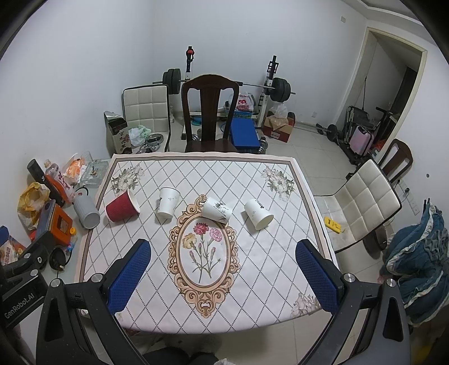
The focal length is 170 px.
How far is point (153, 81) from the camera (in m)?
1.79
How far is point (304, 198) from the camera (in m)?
0.68
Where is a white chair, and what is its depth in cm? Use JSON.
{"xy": [365, 199], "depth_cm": 84.4}
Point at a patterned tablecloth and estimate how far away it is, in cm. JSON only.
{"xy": [252, 261], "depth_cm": 50.2}
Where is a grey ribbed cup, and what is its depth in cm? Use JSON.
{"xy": [86, 210], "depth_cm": 45.1}
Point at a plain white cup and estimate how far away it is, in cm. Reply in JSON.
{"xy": [258, 214], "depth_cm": 54.0}
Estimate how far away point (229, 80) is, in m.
1.08
